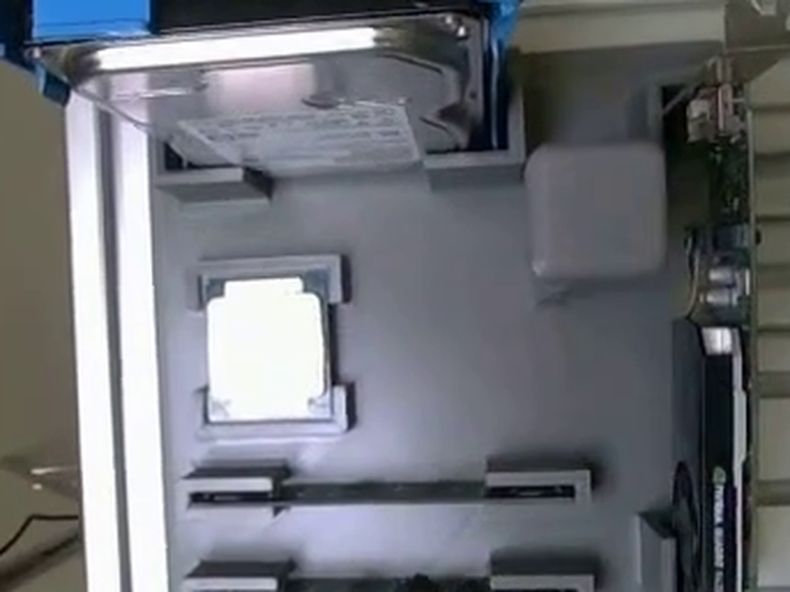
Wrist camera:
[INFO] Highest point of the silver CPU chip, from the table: 5.7 inches
